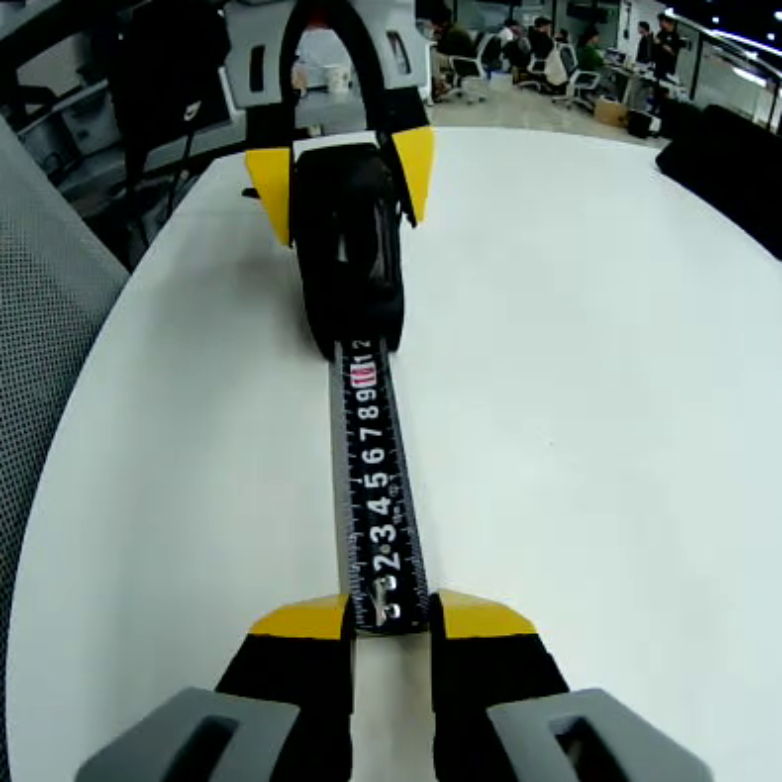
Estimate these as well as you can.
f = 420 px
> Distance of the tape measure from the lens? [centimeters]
13.7
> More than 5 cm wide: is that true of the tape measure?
no
